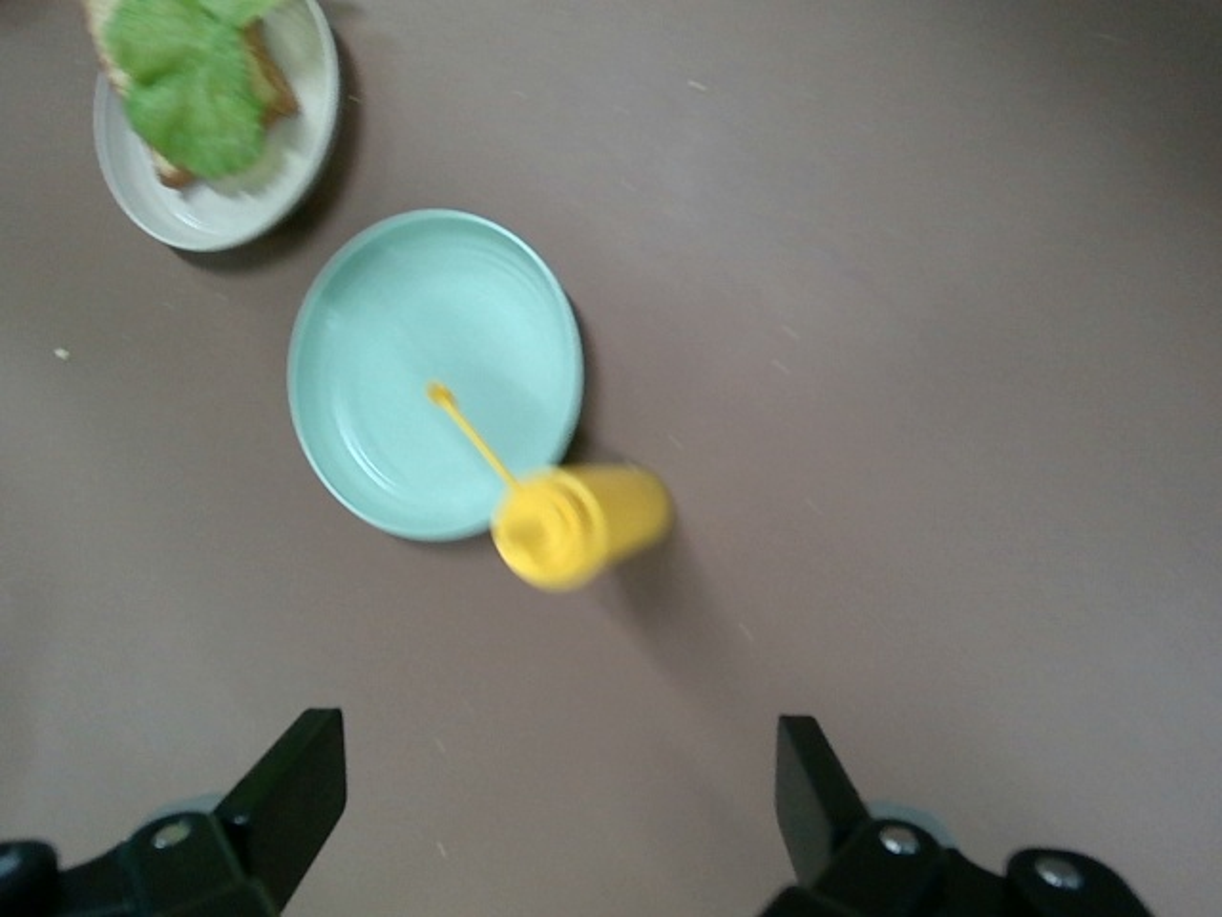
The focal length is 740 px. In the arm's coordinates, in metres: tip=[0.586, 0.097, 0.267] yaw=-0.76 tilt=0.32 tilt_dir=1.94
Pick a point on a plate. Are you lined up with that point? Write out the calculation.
Plate: pixel (434, 295)
Going straight down, the gripper lands at: (727, 571)
Gap right in the picture ≈ -0.180 m
Gap up in the picture ≈ 0.172 m
Picture right, in the arm's axes = (cos(yaw), sin(yaw)) = (cos(-0.76), sin(-0.76)) = (0.725, -0.689)
Picture up, in the arm's axes = (-sin(yaw), cos(yaw)) = (0.689, 0.725)
Move = gap right × picture right + gap up × picture up = -0.180 × (0.725, -0.689) + 0.172 × (0.689, 0.725) = (-0.012, 0.249) m
Goal = tip + move = (0.586, 0.097) + (-0.012, 0.249) = (0.574, 0.346) m
Distance to move = √((-0.012)² + 0.249²) = 0.249 m
Lined up (within 0.02 m)? 0.249 ≥ 0.02, so no
